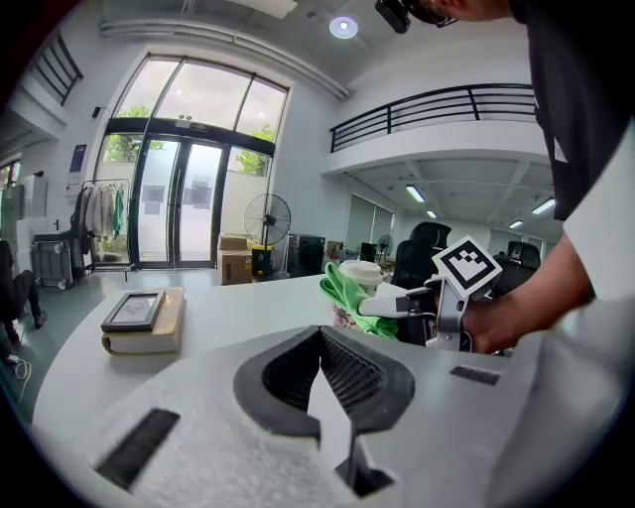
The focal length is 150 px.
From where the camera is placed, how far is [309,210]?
137.77 inches

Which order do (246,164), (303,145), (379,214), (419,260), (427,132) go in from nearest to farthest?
(419,260)
(427,132)
(246,164)
(303,145)
(379,214)

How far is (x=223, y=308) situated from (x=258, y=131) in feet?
12.060

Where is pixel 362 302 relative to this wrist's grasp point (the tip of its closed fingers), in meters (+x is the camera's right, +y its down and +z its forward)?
(0.058, 0.020, 0.101)

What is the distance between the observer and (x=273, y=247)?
2.896 metres

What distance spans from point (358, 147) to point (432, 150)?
4.803 feet

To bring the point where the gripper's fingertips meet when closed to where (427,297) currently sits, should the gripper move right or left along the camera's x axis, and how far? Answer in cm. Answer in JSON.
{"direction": "right", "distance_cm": 13.0}

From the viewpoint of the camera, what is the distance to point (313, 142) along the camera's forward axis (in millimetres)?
3144

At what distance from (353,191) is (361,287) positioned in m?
4.620

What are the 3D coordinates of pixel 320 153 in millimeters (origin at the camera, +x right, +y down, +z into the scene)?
(77, -2502, 3344)

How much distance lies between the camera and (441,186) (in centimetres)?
297.9

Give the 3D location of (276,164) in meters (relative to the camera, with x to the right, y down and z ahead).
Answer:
(-0.858, -1.839, 2.772)

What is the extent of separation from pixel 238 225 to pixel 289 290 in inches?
110.07

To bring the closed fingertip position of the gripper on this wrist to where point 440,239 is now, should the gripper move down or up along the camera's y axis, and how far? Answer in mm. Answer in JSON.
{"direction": "up", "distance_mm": 143}

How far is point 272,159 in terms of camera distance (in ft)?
9.474

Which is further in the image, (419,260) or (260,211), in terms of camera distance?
(260,211)

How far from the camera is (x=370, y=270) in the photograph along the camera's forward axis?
0.864 ft

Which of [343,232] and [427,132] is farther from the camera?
[343,232]

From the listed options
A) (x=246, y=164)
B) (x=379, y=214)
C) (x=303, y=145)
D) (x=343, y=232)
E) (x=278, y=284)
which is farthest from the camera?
(x=379, y=214)

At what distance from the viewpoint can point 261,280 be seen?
2.512 m

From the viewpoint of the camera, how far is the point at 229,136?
2.229 m

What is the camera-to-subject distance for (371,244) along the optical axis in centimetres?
518.6

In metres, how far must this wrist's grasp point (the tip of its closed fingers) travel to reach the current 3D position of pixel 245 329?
0.310

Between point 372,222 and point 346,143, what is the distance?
301.3 centimetres

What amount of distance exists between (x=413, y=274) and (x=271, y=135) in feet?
12.246

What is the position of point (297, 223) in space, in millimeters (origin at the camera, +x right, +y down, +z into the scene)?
(-474, -672, 3364)

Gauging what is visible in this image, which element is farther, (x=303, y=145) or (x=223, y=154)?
(x=303, y=145)
